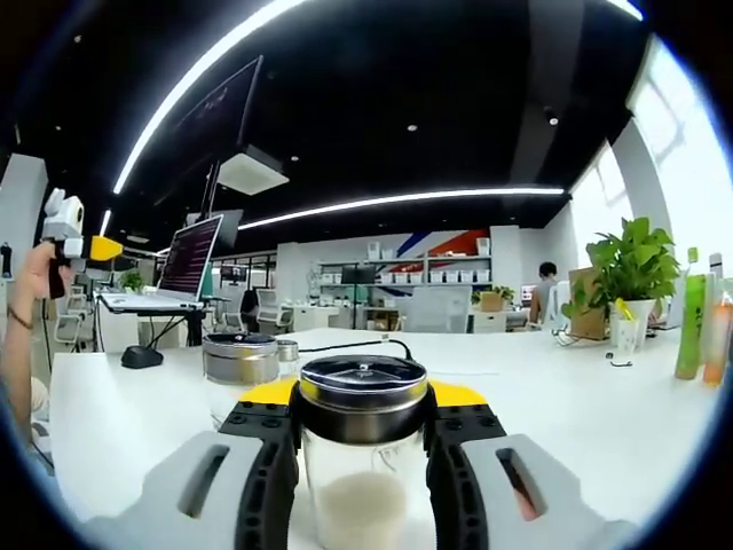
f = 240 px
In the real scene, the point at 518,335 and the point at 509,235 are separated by 435.5 cm, point to point.
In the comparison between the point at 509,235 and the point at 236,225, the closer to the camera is the point at 236,225.
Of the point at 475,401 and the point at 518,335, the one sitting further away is the point at 518,335.
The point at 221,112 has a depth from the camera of 48.9 cm.
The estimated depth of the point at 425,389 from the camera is 8.7 cm.
